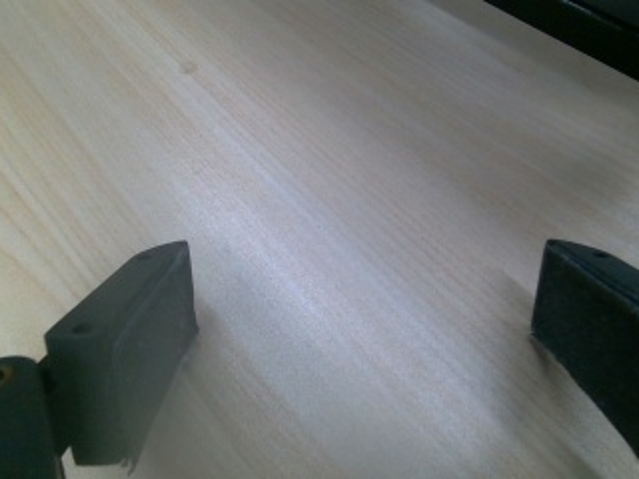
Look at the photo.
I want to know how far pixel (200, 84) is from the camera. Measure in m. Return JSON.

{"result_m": 0.142}

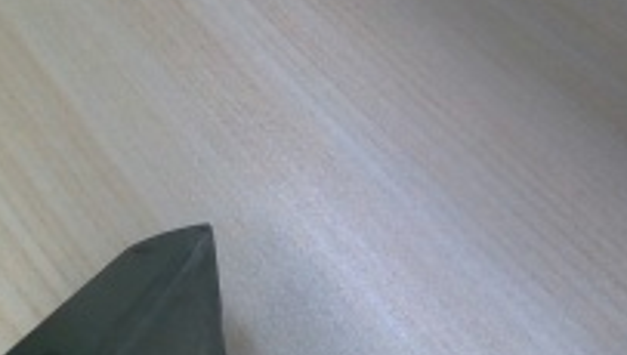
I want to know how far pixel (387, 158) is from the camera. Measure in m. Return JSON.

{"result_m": 0.120}

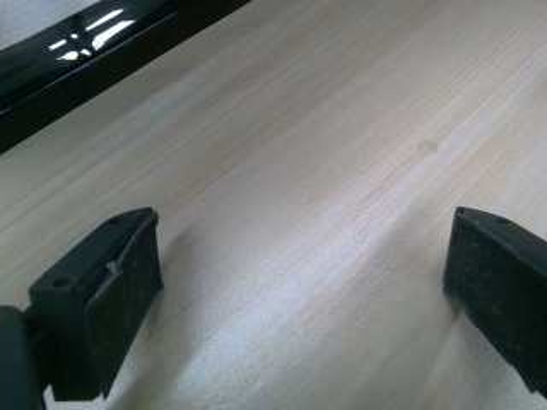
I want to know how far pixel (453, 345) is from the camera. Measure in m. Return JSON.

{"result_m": 0.096}

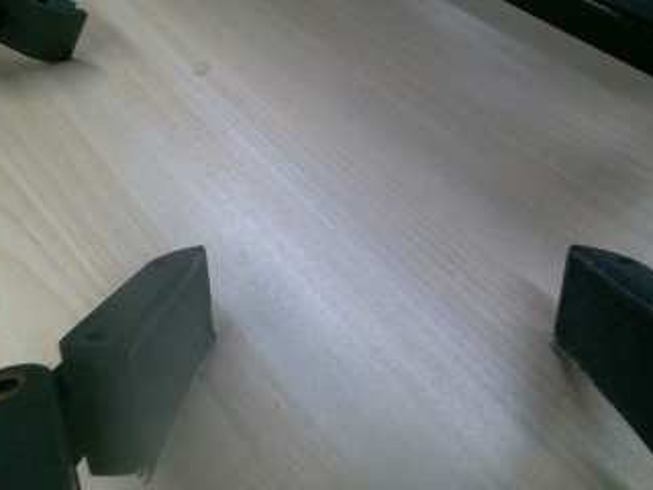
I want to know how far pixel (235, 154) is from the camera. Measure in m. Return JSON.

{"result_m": 0.130}

